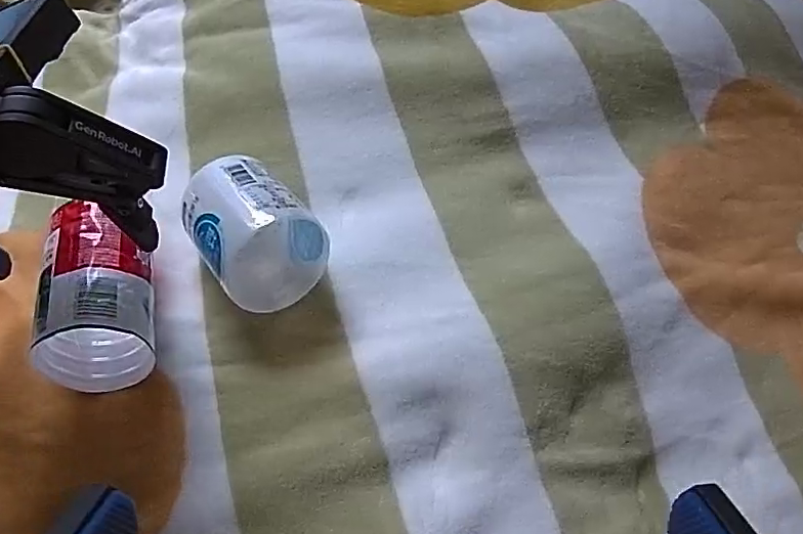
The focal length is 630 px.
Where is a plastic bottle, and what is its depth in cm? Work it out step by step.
Pixel: (259, 239)
Edges: (209, 268), (295, 196)
Size in the image = √((295 − 209)² + (268 − 196)²) = 112 px
True size ≈ 5.6 cm
Distance = focal length × true size / size in the image = 630 × 5.6 / 112 = 31.5 cm
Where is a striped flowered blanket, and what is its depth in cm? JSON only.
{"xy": [658, 221], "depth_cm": 36.1}
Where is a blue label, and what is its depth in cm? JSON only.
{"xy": [208, 235], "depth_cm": 30.5}
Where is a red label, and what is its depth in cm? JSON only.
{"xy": [89, 239], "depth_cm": 28.1}
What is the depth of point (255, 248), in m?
0.297
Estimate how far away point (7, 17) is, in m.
0.193
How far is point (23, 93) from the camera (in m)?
0.190
